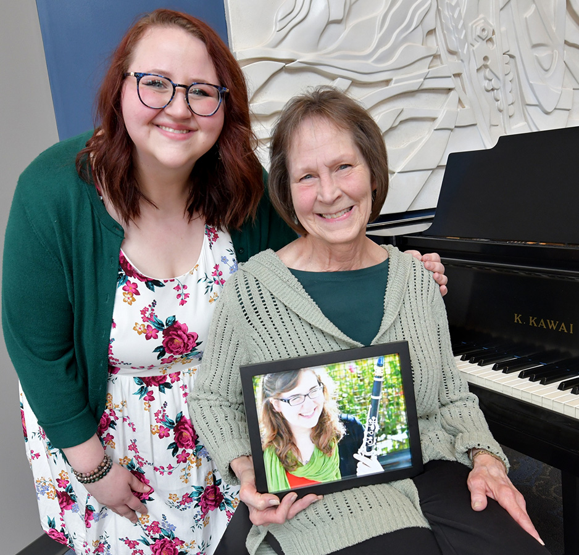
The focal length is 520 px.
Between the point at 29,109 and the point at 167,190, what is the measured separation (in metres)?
1.28

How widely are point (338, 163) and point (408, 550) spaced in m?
0.85

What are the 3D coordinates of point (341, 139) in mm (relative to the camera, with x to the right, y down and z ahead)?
(127, -335, 1254)

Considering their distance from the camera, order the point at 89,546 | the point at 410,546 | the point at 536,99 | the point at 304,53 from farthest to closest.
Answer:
the point at 536,99, the point at 304,53, the point at 89,546, the point at 410,546

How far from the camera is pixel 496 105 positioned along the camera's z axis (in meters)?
3.64

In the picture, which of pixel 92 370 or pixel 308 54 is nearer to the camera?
pixel 92 370

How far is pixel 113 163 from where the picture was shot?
1290 mm

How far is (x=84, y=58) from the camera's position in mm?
2338

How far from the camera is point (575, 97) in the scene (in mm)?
4109

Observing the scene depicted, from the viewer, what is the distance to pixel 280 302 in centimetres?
127

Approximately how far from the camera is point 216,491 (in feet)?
5.12

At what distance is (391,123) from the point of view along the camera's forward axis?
10.3 feet

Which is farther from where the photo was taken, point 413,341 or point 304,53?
point 304,53

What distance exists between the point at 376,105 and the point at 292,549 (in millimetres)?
2636

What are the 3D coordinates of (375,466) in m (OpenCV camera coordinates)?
(0.19, 0.41, 1.11)

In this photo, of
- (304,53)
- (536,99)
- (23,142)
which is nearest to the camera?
(23,142)

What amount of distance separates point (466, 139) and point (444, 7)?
33.2 inches

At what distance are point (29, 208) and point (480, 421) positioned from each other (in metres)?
1.20

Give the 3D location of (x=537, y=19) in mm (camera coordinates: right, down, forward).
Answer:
(1839, -1917, 3836)

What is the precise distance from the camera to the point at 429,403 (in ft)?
4.23

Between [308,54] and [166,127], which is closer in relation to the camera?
[166,127]

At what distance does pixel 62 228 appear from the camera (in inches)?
48.9

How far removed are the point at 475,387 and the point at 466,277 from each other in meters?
0.42
